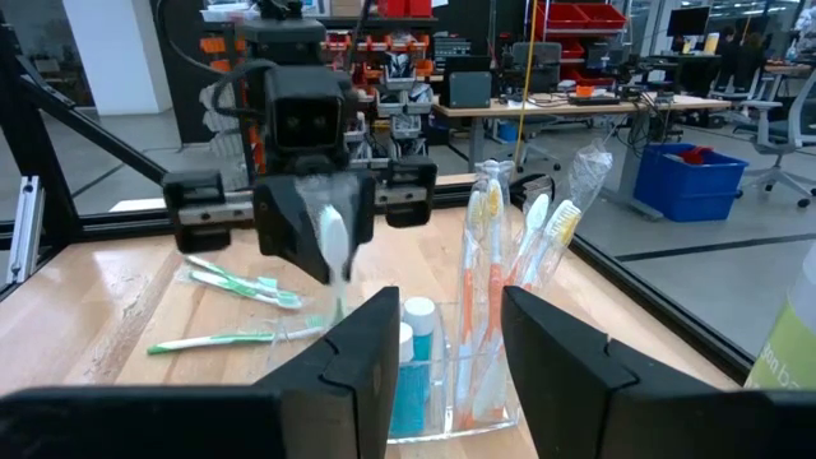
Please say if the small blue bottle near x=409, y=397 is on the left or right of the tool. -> left
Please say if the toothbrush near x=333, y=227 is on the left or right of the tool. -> left
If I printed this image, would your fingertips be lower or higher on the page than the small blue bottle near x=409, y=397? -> higher
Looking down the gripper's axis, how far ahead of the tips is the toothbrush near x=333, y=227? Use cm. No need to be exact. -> about 10 centimeters
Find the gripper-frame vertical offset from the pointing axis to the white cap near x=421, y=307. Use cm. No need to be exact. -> down 10 centimeters
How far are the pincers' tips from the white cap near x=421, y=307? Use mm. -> about 199 millimeters
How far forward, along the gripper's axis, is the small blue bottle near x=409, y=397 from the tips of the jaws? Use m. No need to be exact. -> about 0.14 meters
